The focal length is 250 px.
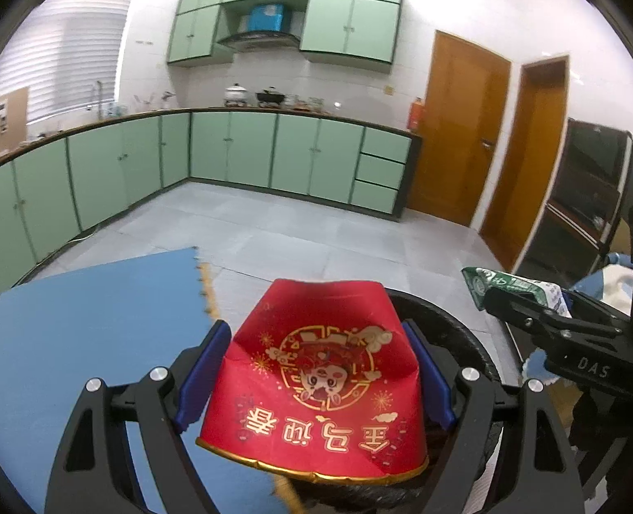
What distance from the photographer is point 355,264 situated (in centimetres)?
145.5

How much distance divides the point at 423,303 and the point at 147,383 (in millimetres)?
404

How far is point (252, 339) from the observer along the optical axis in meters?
0.10

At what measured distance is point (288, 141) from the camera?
6.443ft

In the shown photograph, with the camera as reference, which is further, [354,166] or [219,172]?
[219,172]

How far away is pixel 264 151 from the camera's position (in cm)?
204.5

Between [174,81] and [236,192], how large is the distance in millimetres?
1694

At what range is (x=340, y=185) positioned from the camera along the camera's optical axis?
2.06m

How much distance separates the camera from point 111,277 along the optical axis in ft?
1.09

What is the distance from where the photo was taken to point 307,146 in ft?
6.41

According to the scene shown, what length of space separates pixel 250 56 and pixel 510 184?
119.75 inches

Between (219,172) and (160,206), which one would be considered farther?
(219,172)

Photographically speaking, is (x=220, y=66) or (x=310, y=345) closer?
(x=310, y=345)

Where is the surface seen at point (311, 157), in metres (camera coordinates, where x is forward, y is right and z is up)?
(1.989, -0.039, 0.831)

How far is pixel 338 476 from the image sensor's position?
6.2 centimetres

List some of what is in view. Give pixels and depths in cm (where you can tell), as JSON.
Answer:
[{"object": "grey tile floor", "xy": [313, 232], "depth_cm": 171.9}, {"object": "carton", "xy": [515, 286], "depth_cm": 10.4}, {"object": "black trash bin", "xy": [457, 330], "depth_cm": 34.9}, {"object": "crushed red paper cup", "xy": [317, 379], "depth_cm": 9.0}, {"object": "blue foam mat", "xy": [95, 318]}]

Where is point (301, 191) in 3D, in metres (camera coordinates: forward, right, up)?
(2.171, -0.135, 0.575)

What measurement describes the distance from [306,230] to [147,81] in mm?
2322
